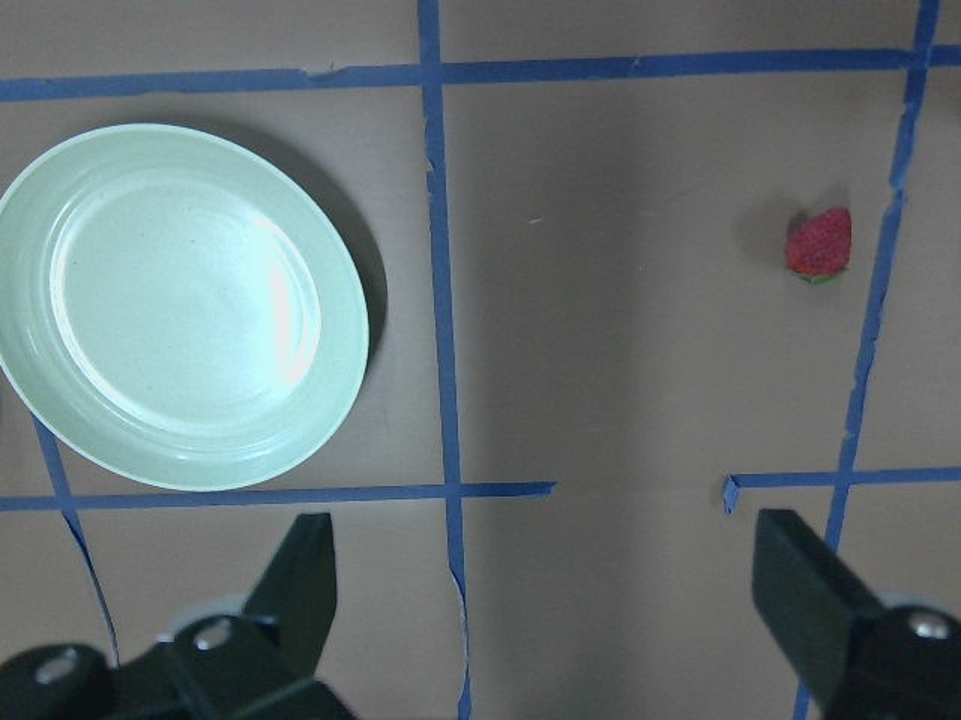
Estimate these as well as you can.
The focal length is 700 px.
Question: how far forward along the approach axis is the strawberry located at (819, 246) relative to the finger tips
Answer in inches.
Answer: 8.1 in ahead.

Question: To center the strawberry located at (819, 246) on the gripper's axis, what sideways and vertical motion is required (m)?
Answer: The gripper should go 0.145 m to the right and 0.053 m up.

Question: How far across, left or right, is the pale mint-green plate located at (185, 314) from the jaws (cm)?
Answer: Around 18.3 cm to the left.

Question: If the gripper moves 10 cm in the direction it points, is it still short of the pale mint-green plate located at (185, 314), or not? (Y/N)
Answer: Y.

